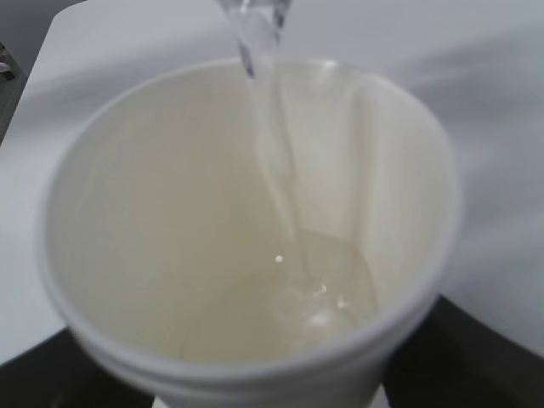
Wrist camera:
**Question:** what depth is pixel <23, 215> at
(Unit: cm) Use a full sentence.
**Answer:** The photo places pixel <23, 215> at a depth of 30.8 centimetres.

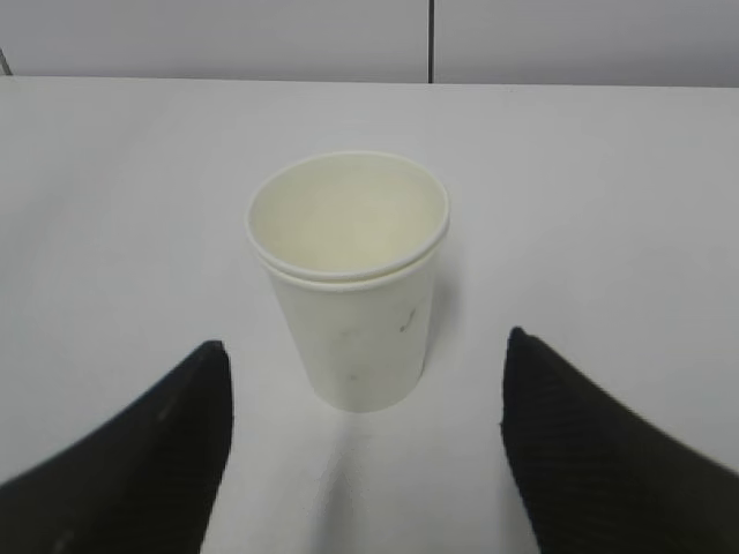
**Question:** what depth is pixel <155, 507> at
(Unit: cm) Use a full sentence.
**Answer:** The photo places pixel <155, 507> at a depth of 8.0 centimetres.

